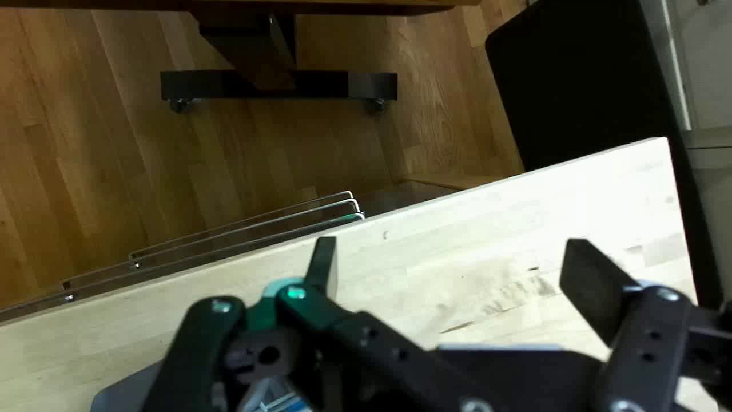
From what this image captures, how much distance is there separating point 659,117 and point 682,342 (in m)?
0.964

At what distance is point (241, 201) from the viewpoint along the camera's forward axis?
126.1 centimetres

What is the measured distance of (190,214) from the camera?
1.253m

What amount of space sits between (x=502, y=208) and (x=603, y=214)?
98 millimetres

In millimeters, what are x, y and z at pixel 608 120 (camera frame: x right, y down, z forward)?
(555, -203, 977)

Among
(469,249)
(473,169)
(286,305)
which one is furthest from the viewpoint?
(473,169)

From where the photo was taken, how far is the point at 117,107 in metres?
1.212

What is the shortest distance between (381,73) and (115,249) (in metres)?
0.934

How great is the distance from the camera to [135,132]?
1.221m

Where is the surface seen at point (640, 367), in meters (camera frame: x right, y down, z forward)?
(0.052, 0.031, 0.081)

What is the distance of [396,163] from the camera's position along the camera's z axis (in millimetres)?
1291

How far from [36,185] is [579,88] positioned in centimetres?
150.0

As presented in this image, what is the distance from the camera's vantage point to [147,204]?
1241mm

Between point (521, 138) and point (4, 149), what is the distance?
4.962 feet

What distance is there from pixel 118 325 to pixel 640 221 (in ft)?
1.592

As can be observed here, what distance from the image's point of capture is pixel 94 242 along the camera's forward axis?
1.238 meters

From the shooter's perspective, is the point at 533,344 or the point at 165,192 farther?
the point at 165,192

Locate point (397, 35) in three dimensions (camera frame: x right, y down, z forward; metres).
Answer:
(0.083, -0.520, 1.265)

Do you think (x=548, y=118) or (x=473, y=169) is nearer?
(x=548, y=118)

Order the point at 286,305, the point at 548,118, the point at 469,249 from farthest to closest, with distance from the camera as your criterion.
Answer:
the point at 548,118 > the point at 469,249 > the point at 286,305

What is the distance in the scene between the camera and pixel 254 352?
109mm

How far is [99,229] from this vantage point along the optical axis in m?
1.236

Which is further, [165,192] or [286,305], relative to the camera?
[165,192]
